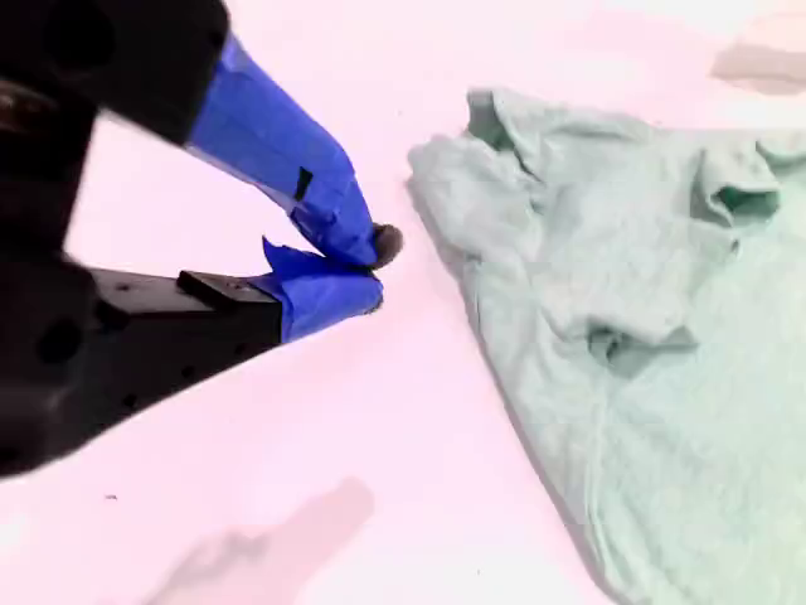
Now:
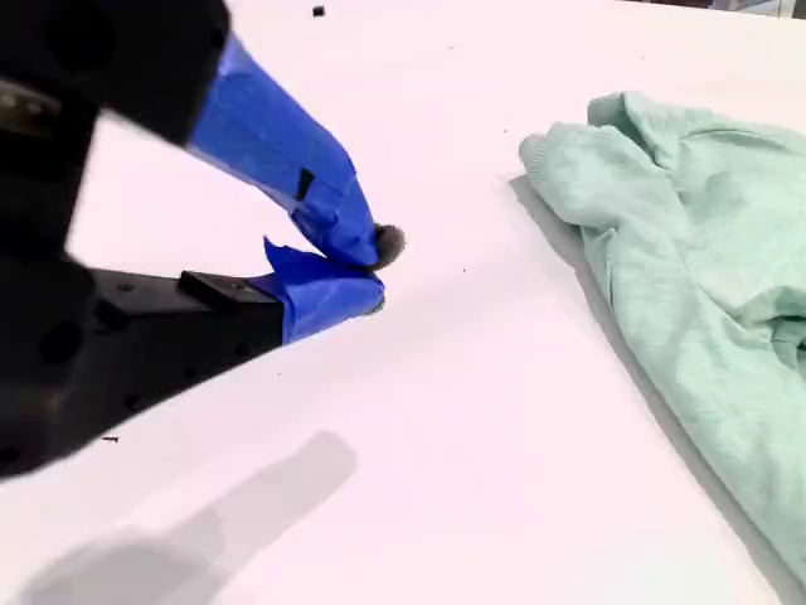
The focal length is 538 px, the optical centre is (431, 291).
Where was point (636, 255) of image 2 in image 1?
[496, 280]
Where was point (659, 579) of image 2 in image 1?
[500, 544]
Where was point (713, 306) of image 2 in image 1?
[546, 327]
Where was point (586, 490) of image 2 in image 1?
[457, 486]
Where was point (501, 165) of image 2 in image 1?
[397, 160]
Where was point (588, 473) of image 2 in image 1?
[460, 472]
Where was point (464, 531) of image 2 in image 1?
[374, 529]
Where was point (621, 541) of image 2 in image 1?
[478, 521]
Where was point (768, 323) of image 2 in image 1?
[585, 336]
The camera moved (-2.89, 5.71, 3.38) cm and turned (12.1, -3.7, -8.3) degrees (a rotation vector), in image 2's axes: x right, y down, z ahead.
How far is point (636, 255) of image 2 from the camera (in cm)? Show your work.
In image 1: (496, 280)
Lens distortion: small
Without the rotation = (496, 280) rotated by (-12.1, 3.7, 8.3) degrees = (526, 407)
Disparity in y = 407 − 255 = 152 px
Pixels from centre = 407 − 291 = 116 px
Depth = (focal length × move down − pixels from centre × move ahead) ÷ disparity = (538 × 5.71 − 116 × 3.38) ÷ 152 = (3071.98 − 392.08) ÷ 152 = 2679.9 ÷ 152 = 17.6 cm
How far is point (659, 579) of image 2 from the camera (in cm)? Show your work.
In image 1: (500, 544)
Lens distortion: too large to triangulate
Depth ≈ 10.9 cm
